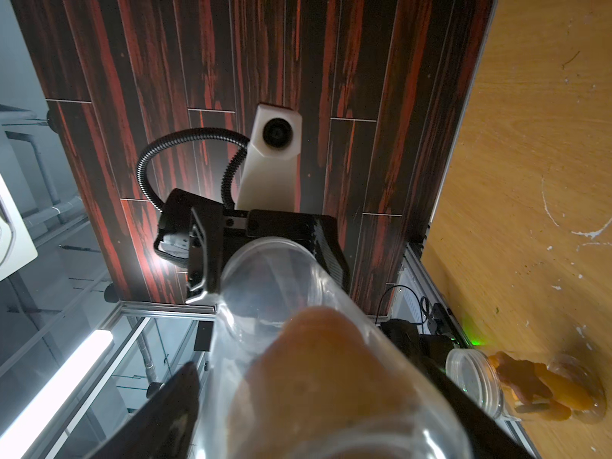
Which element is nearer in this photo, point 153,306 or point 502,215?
point 502,215

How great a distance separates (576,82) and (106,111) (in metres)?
0.88

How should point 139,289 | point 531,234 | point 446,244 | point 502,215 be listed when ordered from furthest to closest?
point 139,289, point 446,244, point 502,215, point 531,234

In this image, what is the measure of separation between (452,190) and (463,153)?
0.07 m

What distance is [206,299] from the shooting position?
14.8cm

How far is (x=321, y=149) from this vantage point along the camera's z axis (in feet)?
2.12

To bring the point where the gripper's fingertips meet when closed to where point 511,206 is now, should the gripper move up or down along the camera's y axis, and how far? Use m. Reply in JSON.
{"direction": "up", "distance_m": 0.082}

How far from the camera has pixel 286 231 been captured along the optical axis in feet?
0.65

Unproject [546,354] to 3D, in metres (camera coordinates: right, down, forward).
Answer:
(0.301, 0.147, 0.329)

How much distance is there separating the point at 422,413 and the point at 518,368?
31.6cm

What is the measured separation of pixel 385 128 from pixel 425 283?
14.22 inches

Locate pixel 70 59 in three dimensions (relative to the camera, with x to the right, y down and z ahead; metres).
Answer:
(-0.540, -0.364, 0.573)

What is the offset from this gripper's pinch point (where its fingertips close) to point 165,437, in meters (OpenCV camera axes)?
(-0.041, 0.008, -0.019)

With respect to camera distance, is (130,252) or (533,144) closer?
(533,144)

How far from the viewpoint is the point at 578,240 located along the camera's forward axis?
298 millimetres

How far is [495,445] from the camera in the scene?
2.45 inches

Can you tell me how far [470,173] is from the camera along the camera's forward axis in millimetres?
491

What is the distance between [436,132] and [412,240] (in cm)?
27.9

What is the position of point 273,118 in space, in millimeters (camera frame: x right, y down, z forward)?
(-22, -71, 175)

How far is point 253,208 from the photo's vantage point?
195 mm

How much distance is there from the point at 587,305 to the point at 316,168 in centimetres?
52.3

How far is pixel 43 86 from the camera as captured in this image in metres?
0.60

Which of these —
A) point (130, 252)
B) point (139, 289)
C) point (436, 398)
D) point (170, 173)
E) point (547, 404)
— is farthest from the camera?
point (139, 289)

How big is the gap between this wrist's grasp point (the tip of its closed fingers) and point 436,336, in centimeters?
49.1

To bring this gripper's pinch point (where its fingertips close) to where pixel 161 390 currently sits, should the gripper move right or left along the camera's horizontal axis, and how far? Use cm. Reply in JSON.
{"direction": "left", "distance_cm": 4.3}

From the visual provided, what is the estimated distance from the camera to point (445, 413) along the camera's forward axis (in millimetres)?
71

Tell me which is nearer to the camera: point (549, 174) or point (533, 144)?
point (549, 174)
